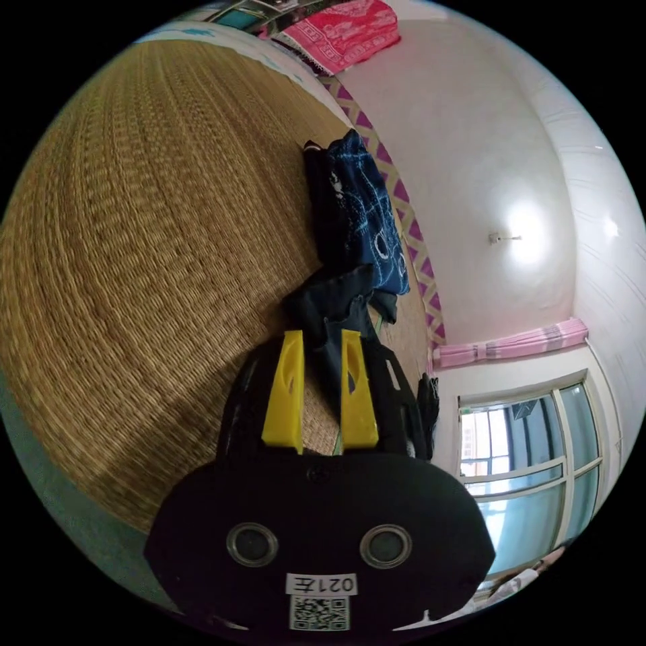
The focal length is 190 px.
Find the depth of point <307, 440>.
6.6 inches
Find the depth of point <424, 287>.
73.5 inches
Find the depth of point <444, 219>.
54.6 inches
Find the depth of point <182, 400>.
3.5 inches
Find the depth of point <388, 285>.
13.3 inches
Find the depth of point <242, 190>.
5.7 inches
